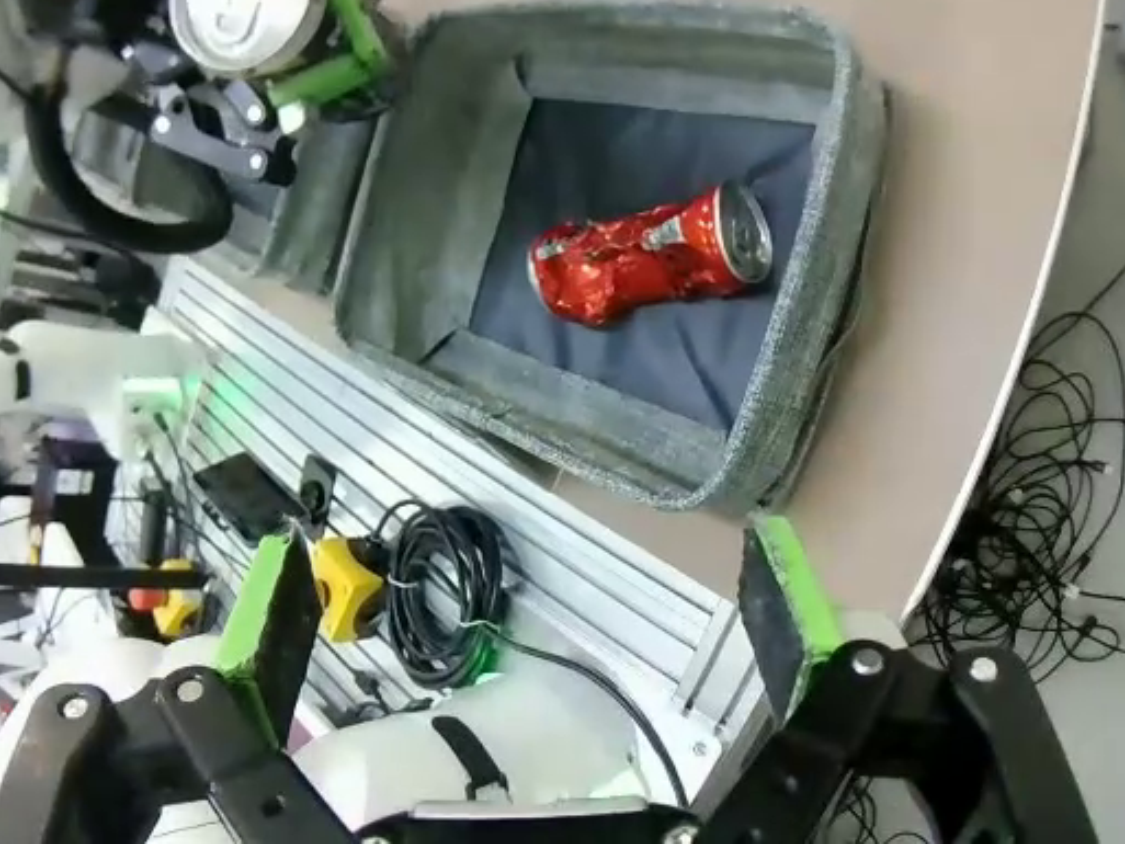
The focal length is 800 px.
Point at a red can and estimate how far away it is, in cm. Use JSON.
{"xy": [595, 272], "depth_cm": 41.6}
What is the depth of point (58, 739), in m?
0.09
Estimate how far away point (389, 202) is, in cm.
49.4
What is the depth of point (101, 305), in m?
2.49
